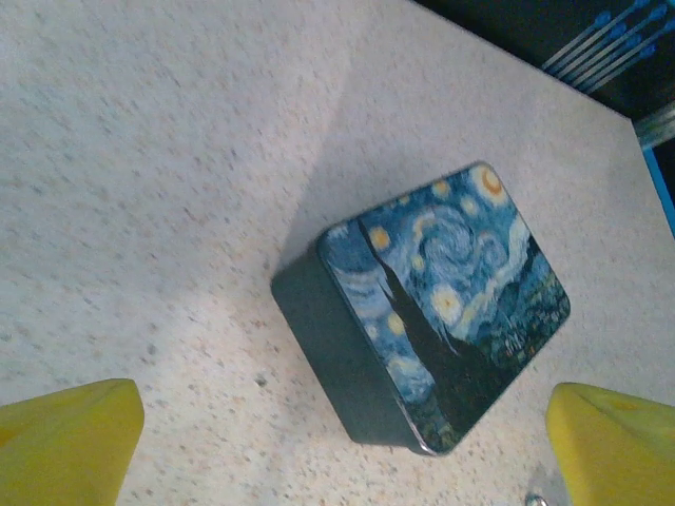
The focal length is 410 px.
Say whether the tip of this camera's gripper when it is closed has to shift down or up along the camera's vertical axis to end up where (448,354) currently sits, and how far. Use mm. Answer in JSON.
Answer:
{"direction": "down", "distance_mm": 21}

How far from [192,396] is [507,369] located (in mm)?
181

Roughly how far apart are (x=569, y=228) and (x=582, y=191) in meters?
0.08

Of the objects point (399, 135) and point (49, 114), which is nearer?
point (49, 114)

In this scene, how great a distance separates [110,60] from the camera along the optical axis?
26.6 centimetres

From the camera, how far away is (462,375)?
223mm

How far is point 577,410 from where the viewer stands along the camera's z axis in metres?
0.08

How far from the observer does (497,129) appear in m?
0.47

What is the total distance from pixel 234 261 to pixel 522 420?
26.7 centimetres

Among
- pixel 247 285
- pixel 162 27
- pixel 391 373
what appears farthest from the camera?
pixel 162 27

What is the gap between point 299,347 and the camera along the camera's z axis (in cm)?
26.3

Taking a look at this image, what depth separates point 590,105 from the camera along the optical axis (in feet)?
2.07

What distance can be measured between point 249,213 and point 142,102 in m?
0.10

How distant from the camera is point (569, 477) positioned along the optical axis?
0.282 feet

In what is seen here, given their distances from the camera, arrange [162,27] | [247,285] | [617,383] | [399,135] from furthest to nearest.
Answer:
1. [617,383]
2. [399,135]
3. [162,27]
4. [247,285]

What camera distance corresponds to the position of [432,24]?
482 mm

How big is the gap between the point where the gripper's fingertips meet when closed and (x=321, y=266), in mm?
118

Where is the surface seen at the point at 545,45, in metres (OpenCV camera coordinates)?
(0.289, -0.287, 0.563)

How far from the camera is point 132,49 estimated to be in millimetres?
276

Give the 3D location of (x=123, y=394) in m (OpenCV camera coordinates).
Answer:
(-0.046, 0.031, 0.088)

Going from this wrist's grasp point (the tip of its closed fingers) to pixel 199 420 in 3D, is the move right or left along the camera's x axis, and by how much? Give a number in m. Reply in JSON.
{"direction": "left", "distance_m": 0.076}

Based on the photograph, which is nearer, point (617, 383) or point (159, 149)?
point (159, 149)

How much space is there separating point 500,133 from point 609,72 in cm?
29.4

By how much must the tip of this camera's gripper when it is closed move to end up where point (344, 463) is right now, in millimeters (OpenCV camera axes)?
(3, 96, 158)

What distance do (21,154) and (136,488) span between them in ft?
0.61

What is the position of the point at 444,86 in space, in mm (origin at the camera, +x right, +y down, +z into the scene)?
(117, -181, 448)

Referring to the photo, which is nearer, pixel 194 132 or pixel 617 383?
pixel 194 132
